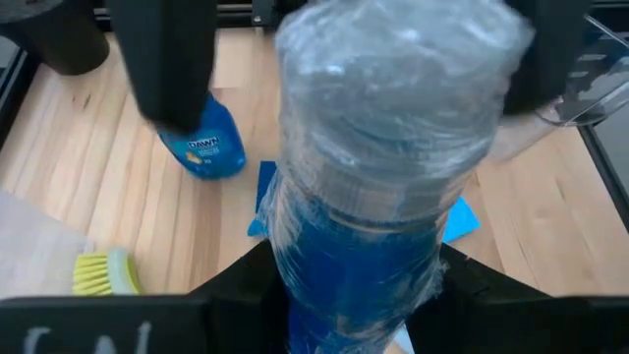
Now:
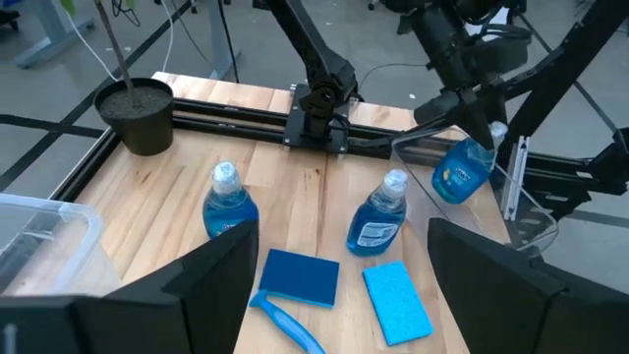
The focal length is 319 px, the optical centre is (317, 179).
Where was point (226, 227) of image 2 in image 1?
[195, 144]
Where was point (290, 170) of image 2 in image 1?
[269, 59]
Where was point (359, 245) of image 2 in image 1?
hidden
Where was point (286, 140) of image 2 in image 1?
[256, 18]
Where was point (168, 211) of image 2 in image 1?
[125, 139]
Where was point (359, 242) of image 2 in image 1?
hidden
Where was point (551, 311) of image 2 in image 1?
on the gripper
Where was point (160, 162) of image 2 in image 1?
[100, 79]
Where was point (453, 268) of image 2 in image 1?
on the gripper
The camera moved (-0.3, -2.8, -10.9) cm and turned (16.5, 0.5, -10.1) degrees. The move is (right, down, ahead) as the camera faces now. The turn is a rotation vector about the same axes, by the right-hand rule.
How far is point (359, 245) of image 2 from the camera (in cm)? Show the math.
In image 1: hidden, so can't triangulate
Depth by eye ≈ 47.1 cm
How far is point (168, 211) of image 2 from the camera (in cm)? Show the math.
In image 1: (125, 139)
Lens distortion: small
Corrected for the turn = (125, 139) rotated by (-16.5, -0.5, 10.1) degrees = (125, 198)
Parallax in x = 125 - 168 = -43 px
Pixels from centre = 125 - 317 = -192 px
Depth = (focal length * move right - pixels from centre * move ahead) / parallax = (319 * (-0.3) - (-192) * (-10.9)) / (-43) = (-95.7 - 2092.8) / (-43) = -2188.5 / (-43) = 50.9 cm
